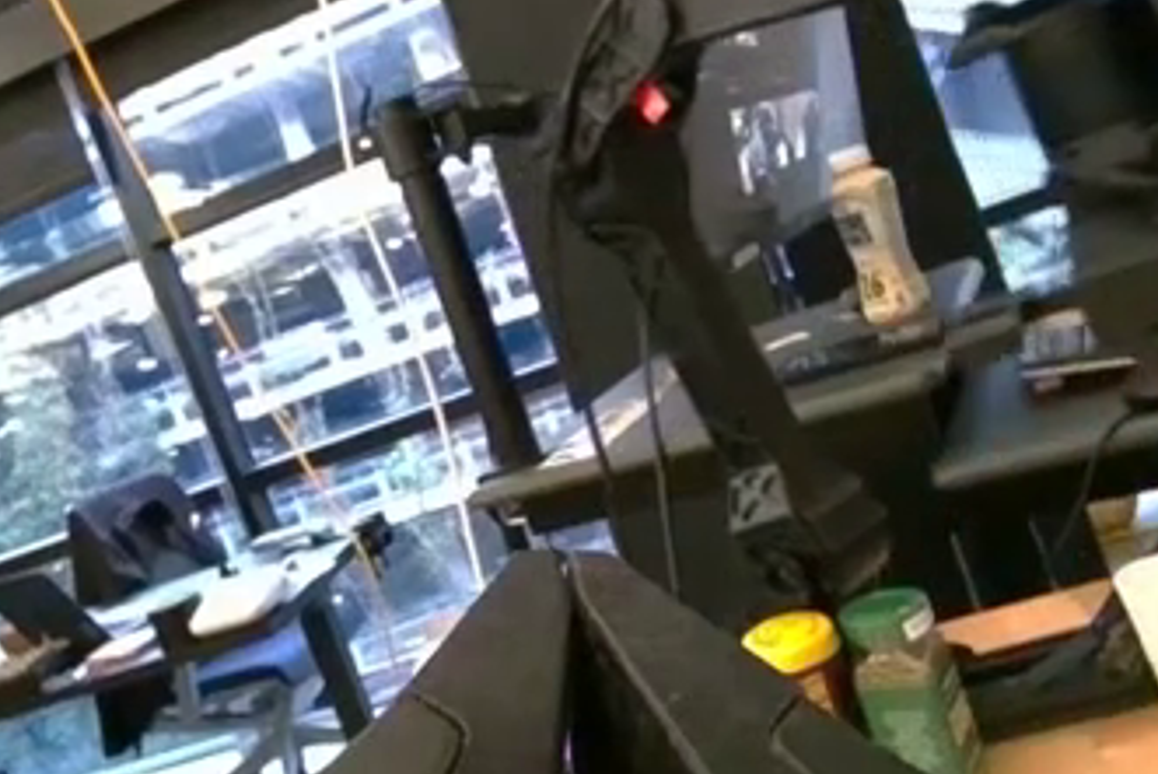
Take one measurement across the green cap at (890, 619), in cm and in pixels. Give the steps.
Physical span ≈ 4.3 cm
Endpoints: (841, 619), (928, 619)
Span in the image = 928 − 841 = 87 px
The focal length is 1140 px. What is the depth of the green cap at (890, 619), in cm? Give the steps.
Depth = focal length × physical span ÷ span in the image = 1140 × 4.3 ÷ 87 = 56.3 cm
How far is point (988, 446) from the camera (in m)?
0.928
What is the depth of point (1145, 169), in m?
0.448
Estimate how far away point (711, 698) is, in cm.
7.3
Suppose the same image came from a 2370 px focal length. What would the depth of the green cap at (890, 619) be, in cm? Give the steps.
Depth = focal length × physical span ÷ span in the image = 2370 × 4.3 ÷ 87 = 117.1 cm
